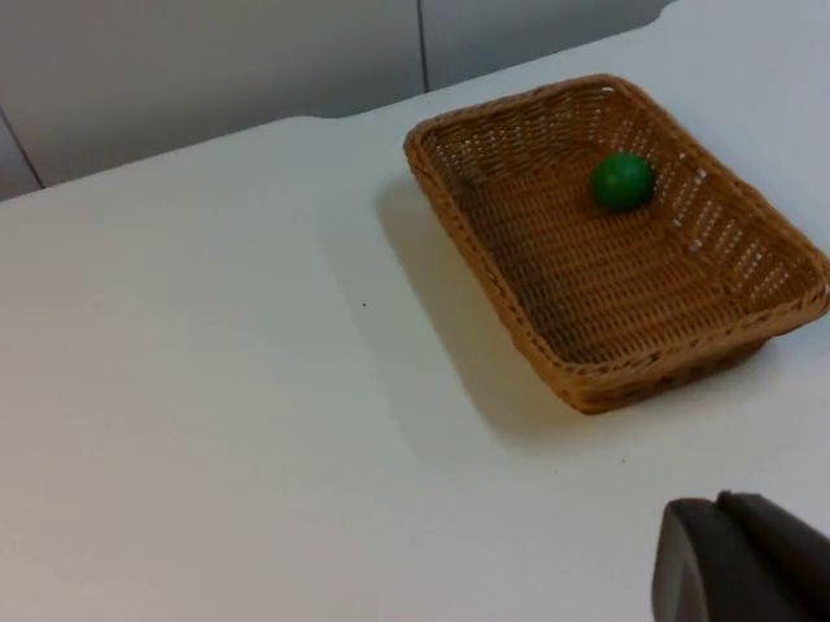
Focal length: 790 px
| breadth of the green ball | 4.5 centimetres. |
| the green ball at x=624, y=175 ↔ the basket at x=643, y=301 distance | 10.4 centimetres. |
